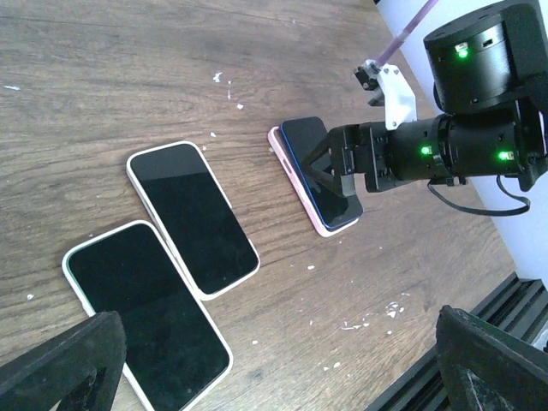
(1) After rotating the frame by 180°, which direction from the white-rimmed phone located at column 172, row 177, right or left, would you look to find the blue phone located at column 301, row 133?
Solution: left
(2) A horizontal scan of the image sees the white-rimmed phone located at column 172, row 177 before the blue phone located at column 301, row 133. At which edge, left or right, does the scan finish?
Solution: right
